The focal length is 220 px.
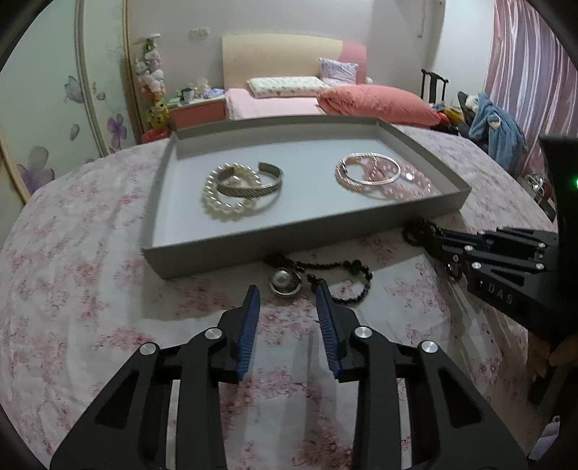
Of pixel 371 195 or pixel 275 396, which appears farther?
pixel 371 195

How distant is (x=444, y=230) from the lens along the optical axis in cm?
16.4

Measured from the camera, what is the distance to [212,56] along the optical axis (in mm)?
1429

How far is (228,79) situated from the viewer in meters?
1.60

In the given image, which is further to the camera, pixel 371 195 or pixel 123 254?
pixel 371 195

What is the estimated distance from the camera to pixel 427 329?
0.12 m

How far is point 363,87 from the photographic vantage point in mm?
1095

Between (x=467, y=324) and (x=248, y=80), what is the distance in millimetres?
2188

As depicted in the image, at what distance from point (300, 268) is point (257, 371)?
0.07 meters

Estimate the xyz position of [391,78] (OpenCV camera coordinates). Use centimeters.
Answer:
(124.0, -188.6, 198.0)

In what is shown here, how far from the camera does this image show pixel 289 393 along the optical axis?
0.324ft

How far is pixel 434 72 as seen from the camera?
6.090 feet

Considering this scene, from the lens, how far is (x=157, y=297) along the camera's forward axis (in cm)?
13.2

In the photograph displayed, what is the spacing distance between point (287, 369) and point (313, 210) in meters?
0.13

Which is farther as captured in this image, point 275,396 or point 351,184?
point 351,184

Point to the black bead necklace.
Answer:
(340,269)

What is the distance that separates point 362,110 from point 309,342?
1.20m

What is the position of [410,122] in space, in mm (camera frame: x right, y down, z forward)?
(741, -683, 1074)
